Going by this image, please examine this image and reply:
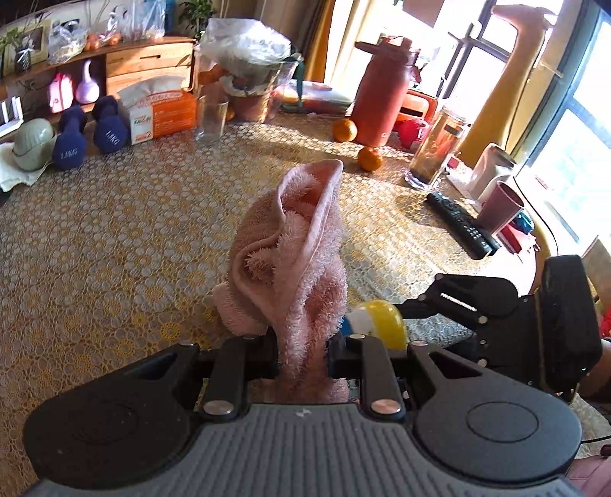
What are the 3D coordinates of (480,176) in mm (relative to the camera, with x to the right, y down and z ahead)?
(403, -177, 541)

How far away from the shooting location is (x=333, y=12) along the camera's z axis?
3.812 ft

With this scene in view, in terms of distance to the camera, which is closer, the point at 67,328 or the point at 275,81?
the point at 67,328

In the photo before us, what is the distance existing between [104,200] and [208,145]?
0.211 m

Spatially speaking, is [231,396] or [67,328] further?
[67,328]

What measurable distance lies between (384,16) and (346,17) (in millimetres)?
336

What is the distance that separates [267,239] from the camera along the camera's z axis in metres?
0.129

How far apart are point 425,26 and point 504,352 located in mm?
2504

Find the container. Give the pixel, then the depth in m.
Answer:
(375, 320), 0.220 m

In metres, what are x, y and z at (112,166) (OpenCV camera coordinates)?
(-0.306, -0.142, 0.370)

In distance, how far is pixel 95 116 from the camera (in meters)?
0.410

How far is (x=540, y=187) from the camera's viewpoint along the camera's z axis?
176.1 centimetres

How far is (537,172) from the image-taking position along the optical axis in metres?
1.771

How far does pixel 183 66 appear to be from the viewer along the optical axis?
4.225 ft

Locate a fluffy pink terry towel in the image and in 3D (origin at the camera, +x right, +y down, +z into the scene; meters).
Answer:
(293, 248), at (-0.004, -0.003, 0.121)

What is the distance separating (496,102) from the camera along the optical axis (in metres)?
0.803

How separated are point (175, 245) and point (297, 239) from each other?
237 millimetres

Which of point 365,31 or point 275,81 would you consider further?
point 365,31

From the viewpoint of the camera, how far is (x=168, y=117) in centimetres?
42.8
